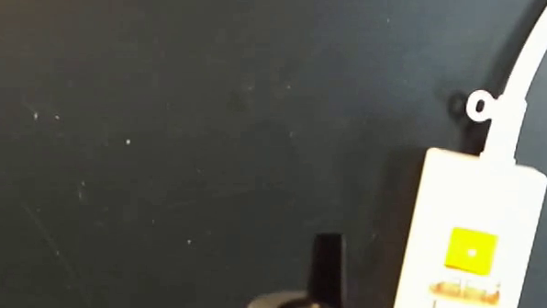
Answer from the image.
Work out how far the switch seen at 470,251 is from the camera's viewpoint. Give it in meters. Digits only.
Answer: 0.311
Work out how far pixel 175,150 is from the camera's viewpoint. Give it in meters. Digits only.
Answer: 0.337
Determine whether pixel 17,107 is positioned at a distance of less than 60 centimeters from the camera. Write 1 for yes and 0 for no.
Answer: 1
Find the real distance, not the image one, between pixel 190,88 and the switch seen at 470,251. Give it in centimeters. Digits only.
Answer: 15.5
